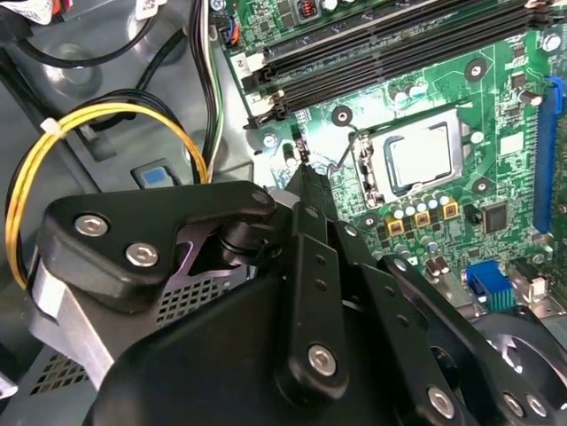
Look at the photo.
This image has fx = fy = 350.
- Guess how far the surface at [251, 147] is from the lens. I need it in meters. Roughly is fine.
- From the viewpoint of this photo, the surface at [251, 147] is 0.22 m away.
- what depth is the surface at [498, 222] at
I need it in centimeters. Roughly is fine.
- Looking through the camera, the surface at [498, 222] is about 24 cm away.
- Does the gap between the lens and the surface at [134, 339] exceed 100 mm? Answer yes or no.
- No.
